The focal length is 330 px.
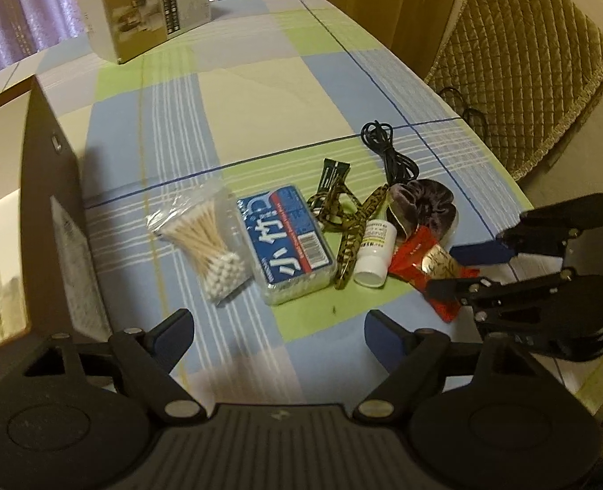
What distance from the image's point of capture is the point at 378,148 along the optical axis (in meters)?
0.33

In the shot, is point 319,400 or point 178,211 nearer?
point 319,400

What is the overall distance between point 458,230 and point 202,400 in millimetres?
264

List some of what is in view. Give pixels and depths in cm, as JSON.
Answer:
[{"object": "swab bag", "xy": [211, 245], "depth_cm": 23.7}, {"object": "blue tub", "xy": [286, 245], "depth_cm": 23.5}]

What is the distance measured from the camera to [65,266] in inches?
6.60

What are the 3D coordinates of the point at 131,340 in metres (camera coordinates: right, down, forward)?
(-0.052, 0.030, 0.090)

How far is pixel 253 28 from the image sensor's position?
1.485ft

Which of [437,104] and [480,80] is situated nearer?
[437,104]

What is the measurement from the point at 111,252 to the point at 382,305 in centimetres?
23.0

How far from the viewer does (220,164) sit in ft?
1.00

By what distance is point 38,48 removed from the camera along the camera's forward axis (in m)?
0.89

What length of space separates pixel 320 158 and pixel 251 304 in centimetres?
16.3

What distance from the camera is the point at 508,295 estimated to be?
16.5 cm

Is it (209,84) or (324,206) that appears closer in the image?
(324,206)

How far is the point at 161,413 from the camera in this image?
58mm

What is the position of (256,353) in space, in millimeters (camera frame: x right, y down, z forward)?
(-31, 77, 224)

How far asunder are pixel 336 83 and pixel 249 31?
19.3cm

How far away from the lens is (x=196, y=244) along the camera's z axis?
235mm
